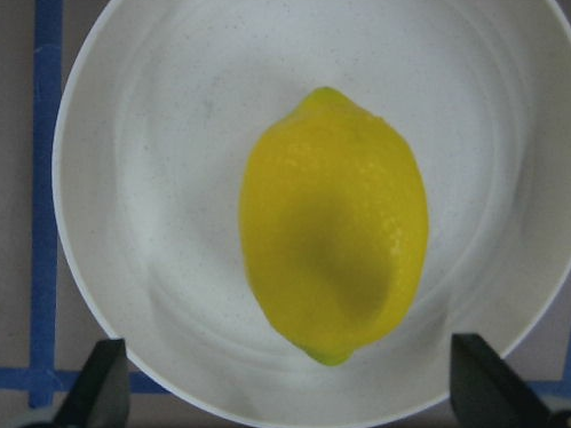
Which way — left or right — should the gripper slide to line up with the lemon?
right
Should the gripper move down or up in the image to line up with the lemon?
up
